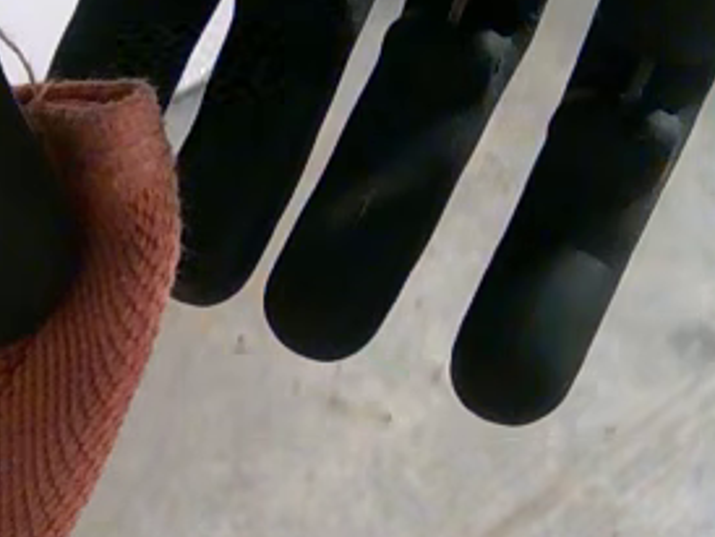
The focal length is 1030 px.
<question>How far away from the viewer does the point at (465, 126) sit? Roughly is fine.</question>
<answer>0.14 meters</answer>
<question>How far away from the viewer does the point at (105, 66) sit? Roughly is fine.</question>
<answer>0.13 meters</answer>
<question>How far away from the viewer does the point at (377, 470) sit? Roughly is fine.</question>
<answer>0.82 meters</answer>
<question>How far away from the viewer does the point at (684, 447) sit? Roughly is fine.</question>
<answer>0.85 meters</answer>
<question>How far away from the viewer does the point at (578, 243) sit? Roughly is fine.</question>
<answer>0.13 meters</answer>
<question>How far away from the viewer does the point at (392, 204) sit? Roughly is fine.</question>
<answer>0.13 meters</answer>
